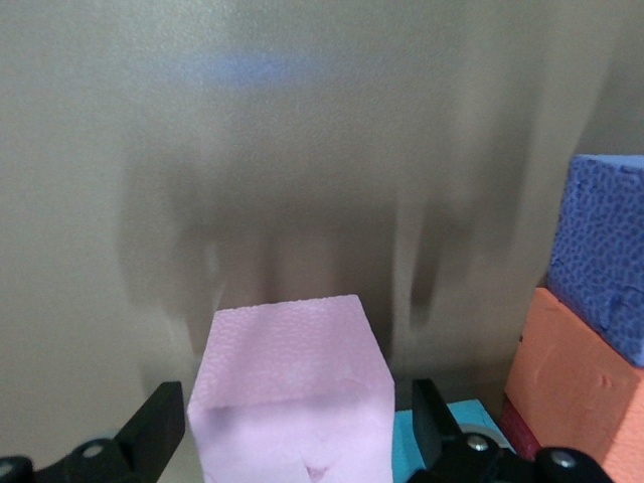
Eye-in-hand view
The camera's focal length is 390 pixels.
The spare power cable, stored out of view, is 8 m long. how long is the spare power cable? The spare power cable is 8 m long.
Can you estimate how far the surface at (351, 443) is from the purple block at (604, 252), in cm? 11.3 centimeters
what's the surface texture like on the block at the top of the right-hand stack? It has a bumpy, pebbled texture with small dimples all over.
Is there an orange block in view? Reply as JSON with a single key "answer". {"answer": "yes"}
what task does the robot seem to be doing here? picking up or stacking foam blocks
